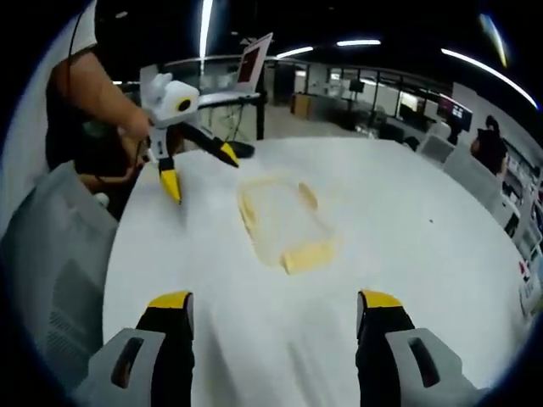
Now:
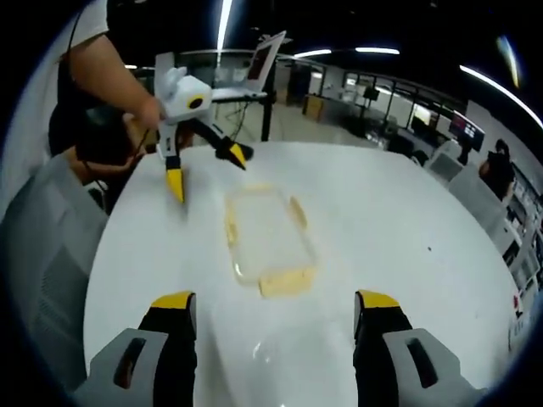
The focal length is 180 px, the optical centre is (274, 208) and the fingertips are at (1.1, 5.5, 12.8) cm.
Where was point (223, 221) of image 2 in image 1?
[239, 211]
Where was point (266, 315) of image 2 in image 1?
[294, 289]
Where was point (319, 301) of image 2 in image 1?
[341, 273]
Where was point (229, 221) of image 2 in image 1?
[246, 209]
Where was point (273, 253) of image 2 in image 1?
[291, 232]
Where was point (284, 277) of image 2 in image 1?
[306, 252]
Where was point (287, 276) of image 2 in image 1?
[308, 251]
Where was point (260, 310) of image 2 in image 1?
[288, 285]
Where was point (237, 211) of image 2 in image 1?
[253, 199]
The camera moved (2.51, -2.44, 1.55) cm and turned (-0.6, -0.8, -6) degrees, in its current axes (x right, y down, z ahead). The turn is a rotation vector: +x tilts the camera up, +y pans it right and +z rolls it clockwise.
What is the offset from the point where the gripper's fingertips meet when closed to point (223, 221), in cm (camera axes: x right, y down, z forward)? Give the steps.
Same point in image 1: (239, 211)
Lens distortion: small
With the camera's turn undone = (239, 211) rotated by (0.6, 0.8, 6) degrees = (242, 206)
Shift in x = 242 - 223 = 19 px
Pixels from centre = 242 - 274 = -32 px
Depth = (focal length × move right - pixels from centre × move ahead) / shift = (180 × 2.51 - (-32) × 1.55) / 19 = (451.8 - (-49.6)) / 19 = 501.4 / 19 = 26.4 cm
Right of the camera ≈ -7.6 cm
Down from the camera ≈ 2.0 cm
Offset = (right, down, depth) - fingertips = (-7.6, 2.0, 26.4) - (1.1, 5.5, 12.8) = (-8.7, -3.5, 13.6) cm
Is that point where the fingertips would close? no
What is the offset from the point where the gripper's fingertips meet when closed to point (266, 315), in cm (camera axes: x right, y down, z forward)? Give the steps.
Same point in image 1: (294, 289)
Lens distortion: too large to triangulate
Depth ≈ 16.7 cm
Right of the camera ≈ -0.8 cm
Down from the camera ≈ 11.3 cm
Offset = (right, down, depth) - fingertips = (-0.8, 11.3, 16.7) - (1.1, 5.5, 12.8) = (-1.9, 5.8, 3.9) cm
Is that point where the fingertips would close? no
